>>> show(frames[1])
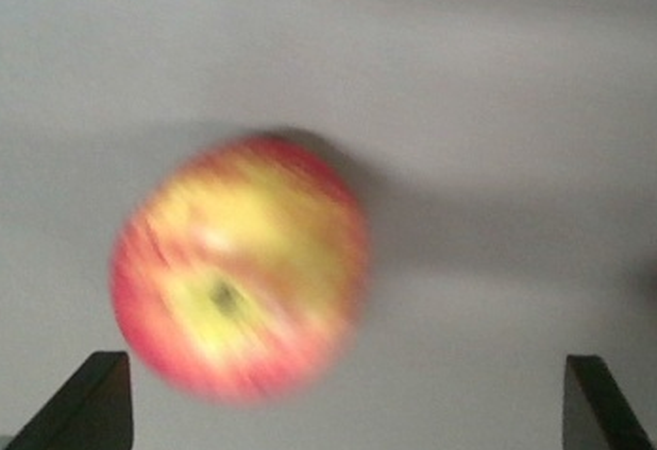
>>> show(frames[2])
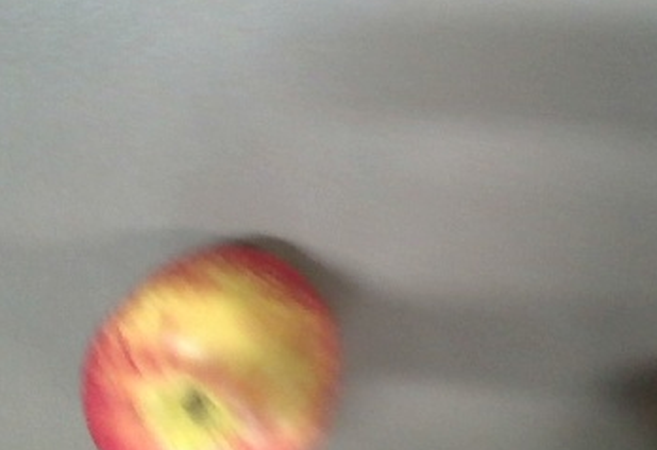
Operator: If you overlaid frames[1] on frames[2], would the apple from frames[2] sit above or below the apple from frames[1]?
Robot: below
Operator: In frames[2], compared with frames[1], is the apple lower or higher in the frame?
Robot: lower
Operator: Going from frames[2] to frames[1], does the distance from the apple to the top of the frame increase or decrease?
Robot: decrease
